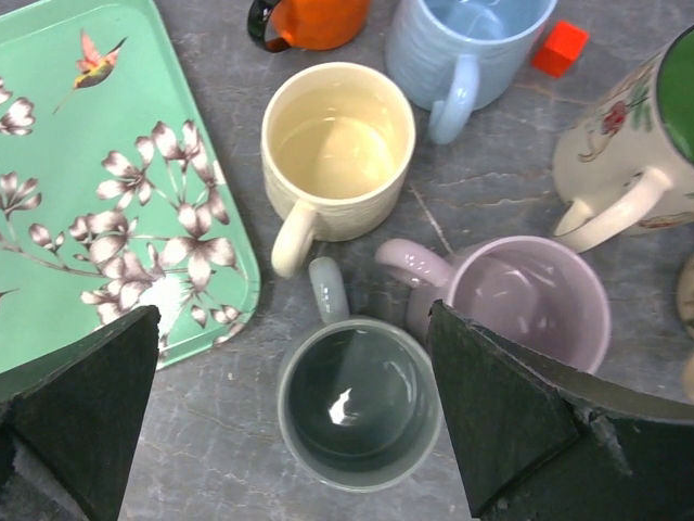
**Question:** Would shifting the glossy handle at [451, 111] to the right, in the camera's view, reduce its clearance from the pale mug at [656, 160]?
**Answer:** yes

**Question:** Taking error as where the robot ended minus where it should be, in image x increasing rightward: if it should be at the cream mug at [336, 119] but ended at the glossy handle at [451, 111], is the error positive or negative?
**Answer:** positive

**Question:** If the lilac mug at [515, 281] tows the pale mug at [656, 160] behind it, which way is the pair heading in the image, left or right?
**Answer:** left

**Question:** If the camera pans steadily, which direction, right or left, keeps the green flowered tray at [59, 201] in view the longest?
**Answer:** left

